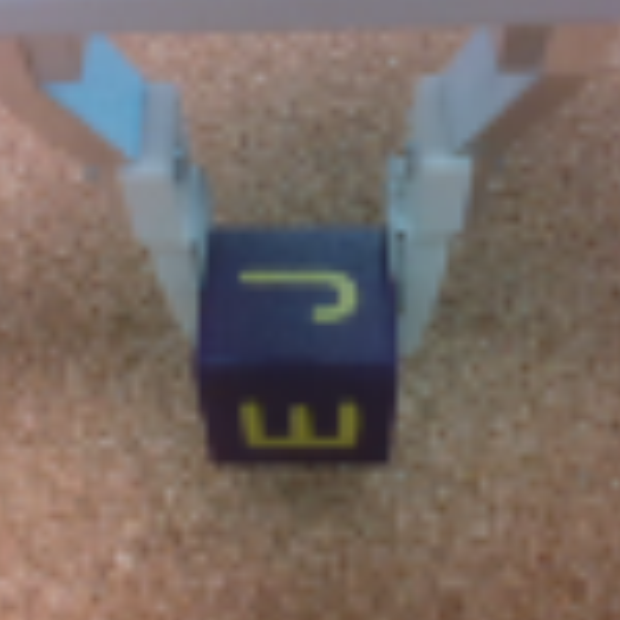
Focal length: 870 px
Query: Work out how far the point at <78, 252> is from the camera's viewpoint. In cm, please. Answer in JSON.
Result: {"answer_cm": 25.6}
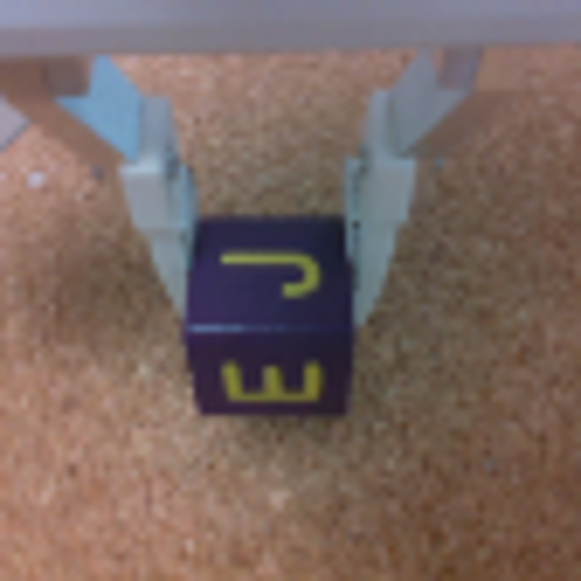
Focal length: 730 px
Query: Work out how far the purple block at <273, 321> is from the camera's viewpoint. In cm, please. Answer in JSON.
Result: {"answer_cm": 16.7}
